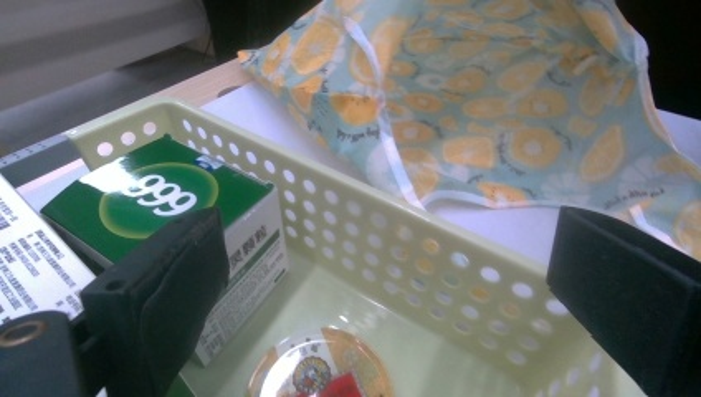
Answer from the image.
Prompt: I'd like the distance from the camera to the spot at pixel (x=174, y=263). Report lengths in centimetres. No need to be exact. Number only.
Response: 7

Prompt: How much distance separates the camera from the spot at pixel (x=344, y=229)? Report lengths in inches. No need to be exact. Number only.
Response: 8

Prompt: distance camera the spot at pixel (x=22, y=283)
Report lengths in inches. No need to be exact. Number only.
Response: 5

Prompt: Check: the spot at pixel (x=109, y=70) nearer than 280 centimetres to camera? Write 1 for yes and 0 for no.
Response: 1

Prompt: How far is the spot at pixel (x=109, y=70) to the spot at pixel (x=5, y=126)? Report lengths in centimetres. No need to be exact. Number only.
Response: 49

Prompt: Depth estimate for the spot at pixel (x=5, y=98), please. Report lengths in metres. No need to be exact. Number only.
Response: 1.12

